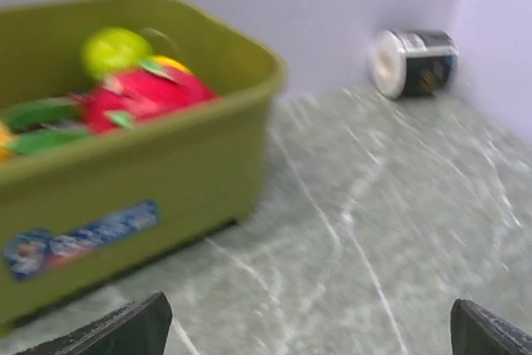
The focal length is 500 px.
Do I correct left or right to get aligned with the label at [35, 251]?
left
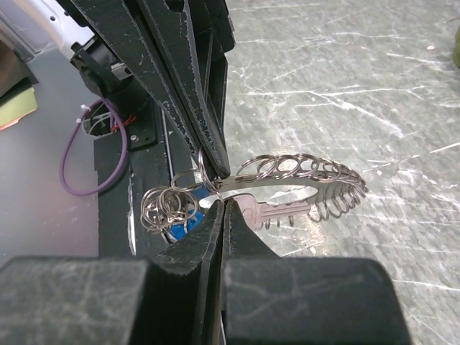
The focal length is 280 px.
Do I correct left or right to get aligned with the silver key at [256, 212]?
right
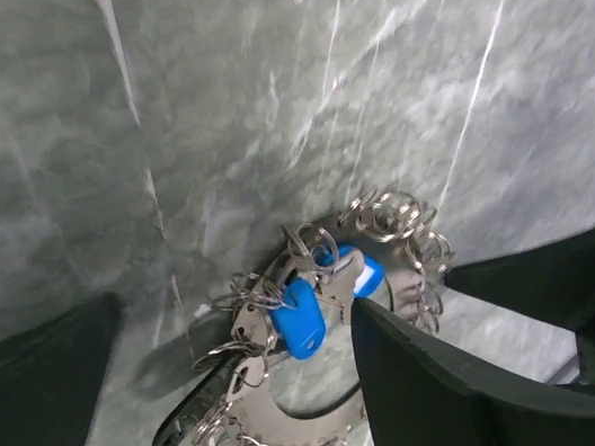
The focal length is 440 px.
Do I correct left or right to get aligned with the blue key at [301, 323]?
right
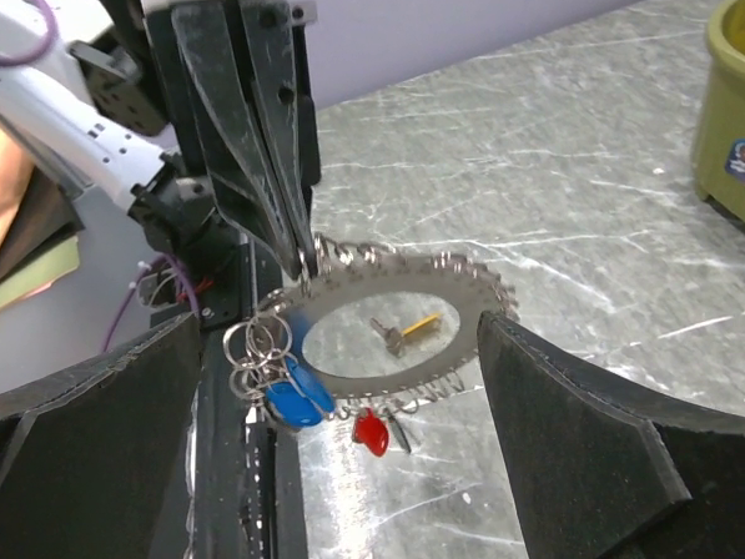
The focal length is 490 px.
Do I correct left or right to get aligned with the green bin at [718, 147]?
right
